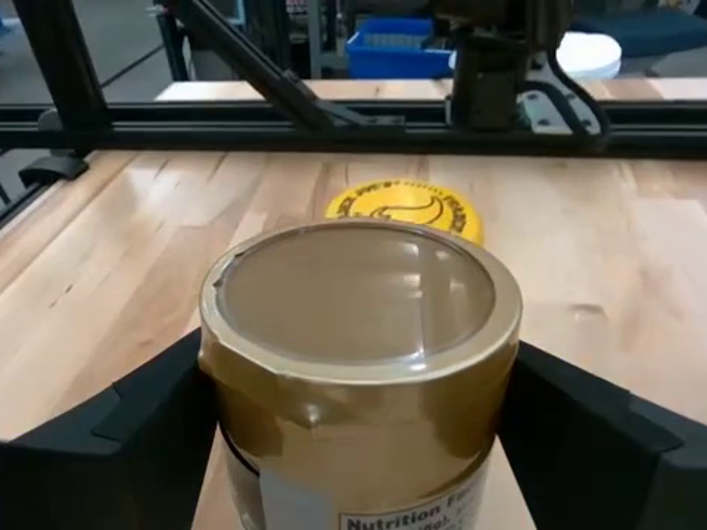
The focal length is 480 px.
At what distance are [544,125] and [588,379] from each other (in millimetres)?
352

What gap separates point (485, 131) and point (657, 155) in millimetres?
130

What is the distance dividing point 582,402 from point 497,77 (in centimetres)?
34.7

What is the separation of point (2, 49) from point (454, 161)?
4647mm

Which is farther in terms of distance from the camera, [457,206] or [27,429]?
[27,429]

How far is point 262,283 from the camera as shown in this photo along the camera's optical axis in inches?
3.49

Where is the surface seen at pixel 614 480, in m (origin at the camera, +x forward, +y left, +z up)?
(0.069, -0.036, -0.030)

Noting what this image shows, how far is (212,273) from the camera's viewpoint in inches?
3.53

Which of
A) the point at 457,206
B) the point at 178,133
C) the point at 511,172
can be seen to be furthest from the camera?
the point at 178,133

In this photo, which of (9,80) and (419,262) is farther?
(9,80)

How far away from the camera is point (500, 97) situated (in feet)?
1.252

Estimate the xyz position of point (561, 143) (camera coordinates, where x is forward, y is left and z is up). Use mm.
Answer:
(392, -163, 96)

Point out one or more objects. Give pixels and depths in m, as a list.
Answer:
- tan-lidded jar [361,370]: 0.069 m

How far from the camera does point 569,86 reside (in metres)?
0.386

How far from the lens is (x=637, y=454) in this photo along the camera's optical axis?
6.5 cm

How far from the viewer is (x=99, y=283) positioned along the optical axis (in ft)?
0.940

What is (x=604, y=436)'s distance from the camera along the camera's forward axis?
0.071m

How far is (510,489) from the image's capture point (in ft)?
0.621
